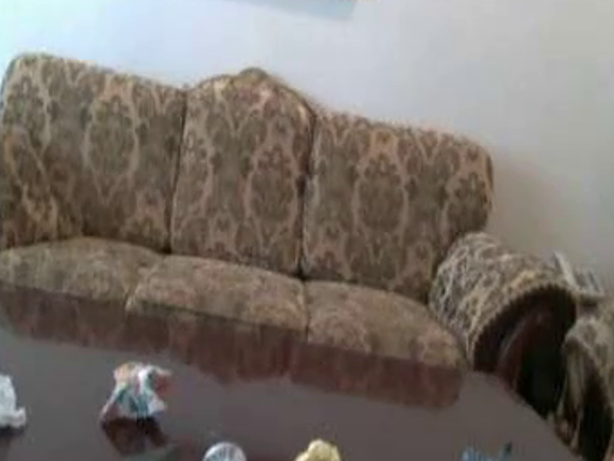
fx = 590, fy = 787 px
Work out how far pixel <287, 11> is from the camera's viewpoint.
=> 9 feet
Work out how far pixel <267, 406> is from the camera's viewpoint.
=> 4 feet
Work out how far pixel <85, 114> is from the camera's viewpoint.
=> 8 feet
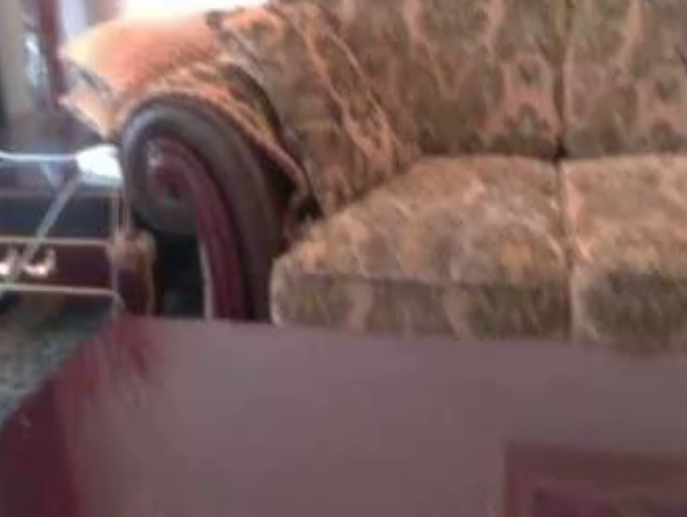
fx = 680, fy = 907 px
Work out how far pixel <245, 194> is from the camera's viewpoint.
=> 4 feet
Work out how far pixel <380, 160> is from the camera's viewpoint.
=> 5 feet
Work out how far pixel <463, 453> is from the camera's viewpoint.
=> 2 feet
